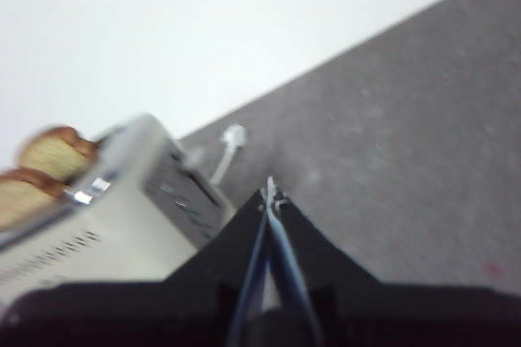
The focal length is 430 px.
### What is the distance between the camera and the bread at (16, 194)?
41.3 cm

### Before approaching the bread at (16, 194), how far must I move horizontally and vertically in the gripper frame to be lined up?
Left: 24.0 cm and down: 14.7 cm

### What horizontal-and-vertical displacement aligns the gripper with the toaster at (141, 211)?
Left: 11.6 cm and down: 15.1 cm

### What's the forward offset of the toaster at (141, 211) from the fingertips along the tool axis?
22.1 cm

